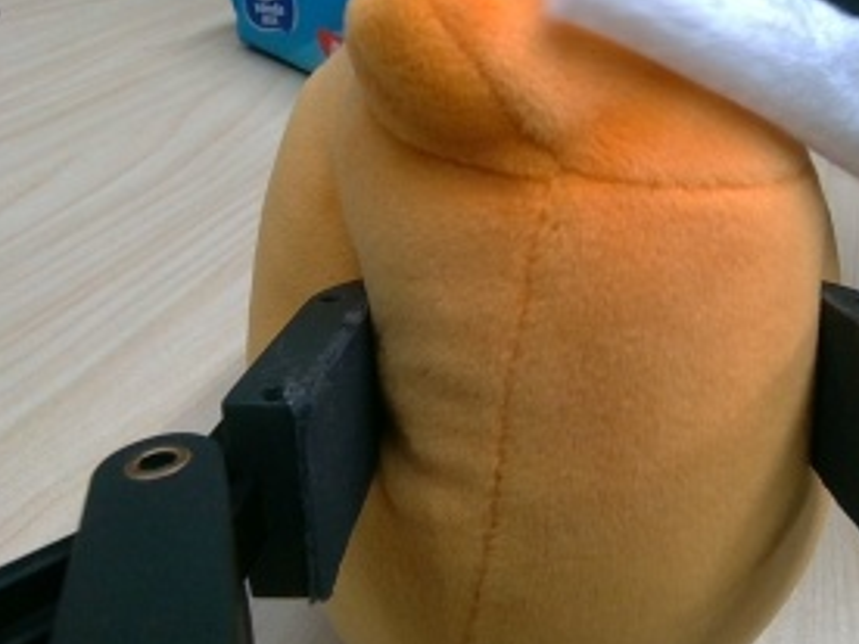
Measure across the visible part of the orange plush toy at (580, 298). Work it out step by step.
Real size: about 8.6 cm
Edge pixels: (253, 298), (816, 298)
Size in pixels = 816 - 253 = 563 px
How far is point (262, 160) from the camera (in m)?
0.272
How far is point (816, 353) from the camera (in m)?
0.089
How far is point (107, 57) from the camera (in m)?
0.314
